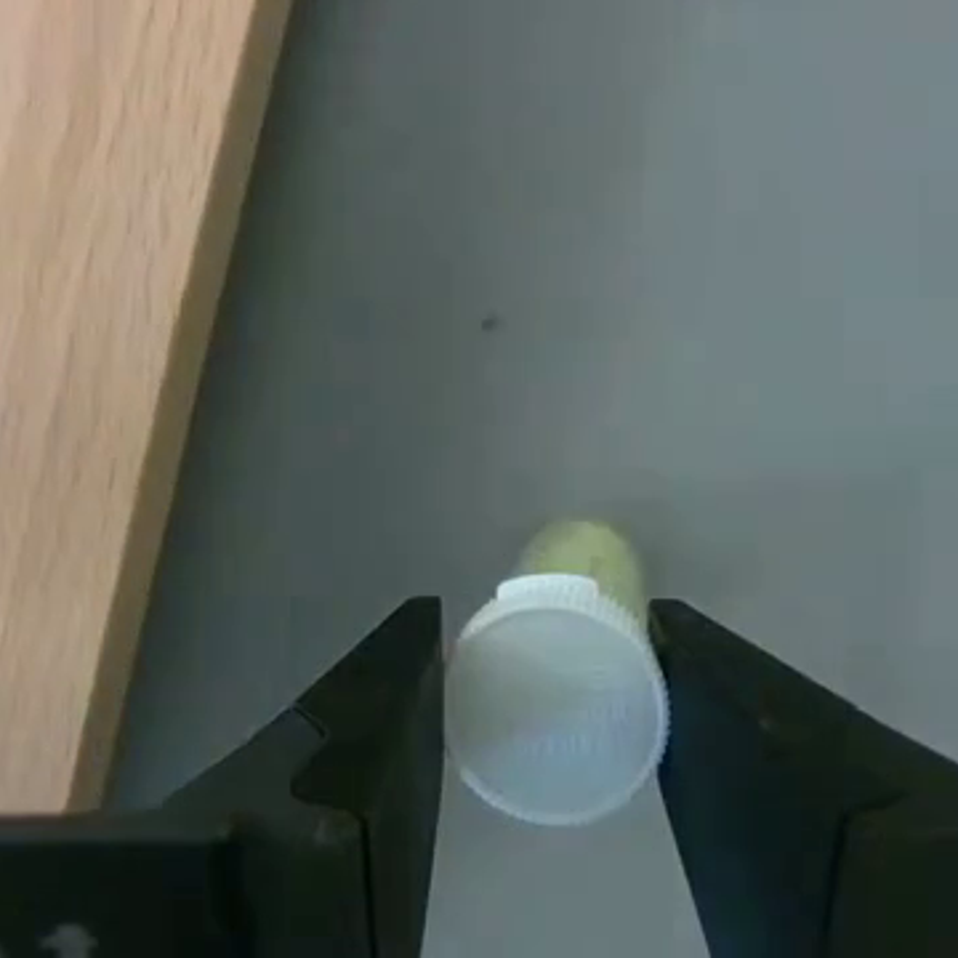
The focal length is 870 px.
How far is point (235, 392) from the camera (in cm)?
15.9
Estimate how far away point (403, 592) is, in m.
0.16
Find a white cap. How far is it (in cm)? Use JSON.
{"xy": [557, 690], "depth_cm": 9.5}
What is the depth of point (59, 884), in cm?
3.6
